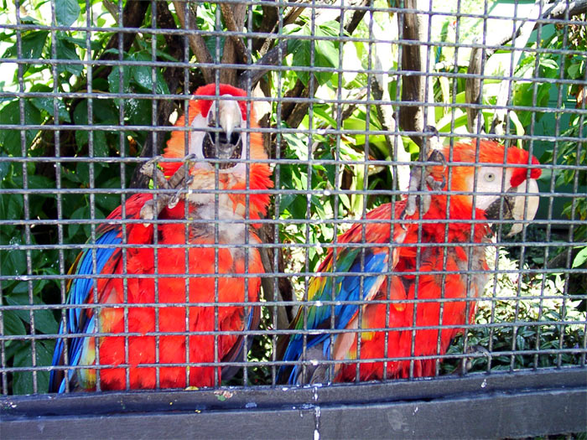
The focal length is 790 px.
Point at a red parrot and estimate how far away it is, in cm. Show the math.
Pixel: (168, 272)
Opposite edges: (112, 388), (251, 106)
Apparent size = √((251 − 112)² + (388 − 106)²) = 314 px
True size ≈ 36.0 cm
Depth = focal length × true size ÷ apparent size = 790 × 36.0 ÷ 314 = 90.6 cm
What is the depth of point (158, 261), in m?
0.91
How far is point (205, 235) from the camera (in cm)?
91.0
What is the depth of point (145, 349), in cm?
90.6
